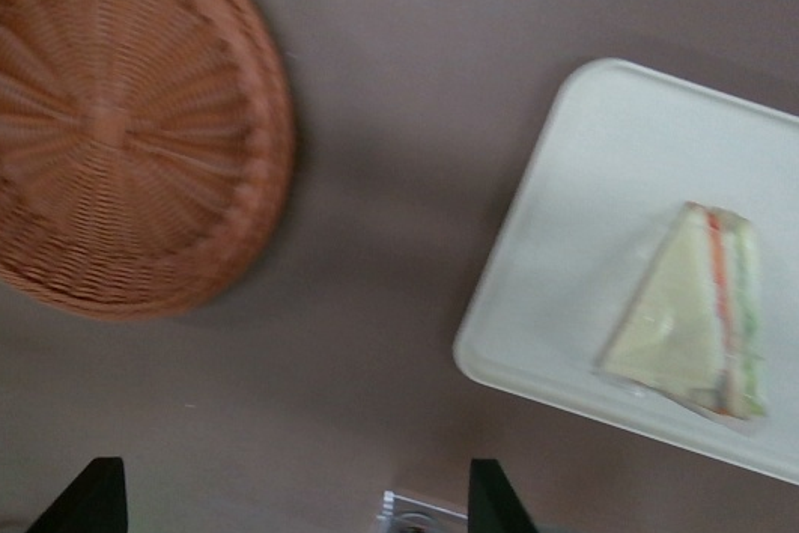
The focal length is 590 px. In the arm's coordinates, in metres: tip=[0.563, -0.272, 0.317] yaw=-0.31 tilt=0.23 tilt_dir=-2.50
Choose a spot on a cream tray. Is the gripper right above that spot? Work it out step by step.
Cream tray: at (583, 213)
Going straight down, the gripper lands at: (381, 209)
Error right in the picture ≈ 0.152 m
Error up in the picture ≈ 0.001 m
Picture right, in the arm's axes = (cos(yaw), sin(yaw)) = (cos(-0.31), sin(-0.31)) = (0.952, -0.305)
Picture up, in the arm's axes = (-sin(yaw), cos(yaw)) = (0.305, 0.952)
Move = error right × picture right + error up × picture up = 0.152 × (0.952, -0.305) + 0.001 × (0.305, 0.952) = (0.145, -0.045) m
Goal = tip + move = (0.563, -0.272) + (0.145, -0.045) = (0.708, -0.317) m
Length of the move = √(0.145² + (-0.045)²) = 0.152 m
Lined up (within 0.02 m)? 0.152 ≥ 0.02, so no
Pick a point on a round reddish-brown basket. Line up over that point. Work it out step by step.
Round reddish-brown basket: at (86, 107)
Going straight down, the gripper lands at: (381, 209)
Error right in the picture ≈ -0.225 m
Error up in the picture ≈ 0.078 m
Picture right, in the arm's axes = (cos(yaw), sin(yaw)) = (cos(-0.31), sin(-0.31)) = (0.952, -0.305)
Picture up, in the arm's axes = (-sin(yaw), cos(yaw)) = (0.305, 0.952)
Move = error right × picture right + error up × picture up = -0.225 × (0.952, -0.305) + 0.078 × (0.305, 0.952) = (-0.190, 0.143) m
Goal = tip + move = (0.563, -0.272) + (-0.190, 0.143) = (0.373, -0.129) m
Length of the move = √((-0.190)² + 0.143²) = 0.238 m
Lined up to begin with (within 0.02 m)? 0.238 ≥ 0.02, so no
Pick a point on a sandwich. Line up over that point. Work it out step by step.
Sandwich: at (695, 318)
Going straight down, the gripper lands at: (381, 209)
Error right in the picture ≈ 0.243 m
Error up in the picture ≈ -0.077 m
Picture right, in the arm's axes = (cos(yaw), sin(yaw)) = (cos(-0.31), sin(-0.31)) = (0.952, -0.305)
Picture up, in the arm's axes = (-sin(yaw), cos(yaw)) = (0.305, 0.952)
Move = error right × picture right + error up × picture up = 0.243 × (0.952, -0.305) + (-0.077) × (0.305, 0.952) = (0.208, -0.147) m
Goal = tip + move = (0.563, -0.272) + (0.208, -0.147) = (0.771, -0.419) m
Length of the move = √(0.208² + (-0.147)²) = 0.255 m
Lined up to begin with (within 0.02 m)? 0.255 ≥ 0.02, so no
